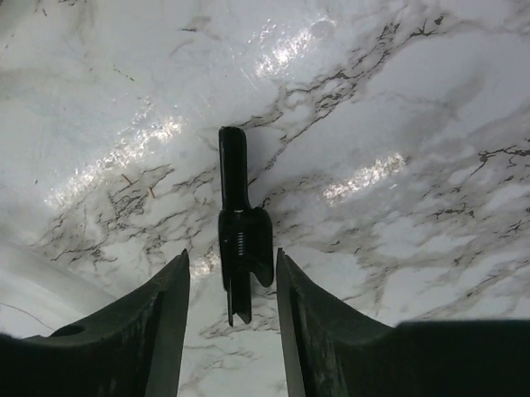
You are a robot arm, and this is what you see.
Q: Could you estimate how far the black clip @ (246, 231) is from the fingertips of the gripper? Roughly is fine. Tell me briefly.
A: It's 2cm.
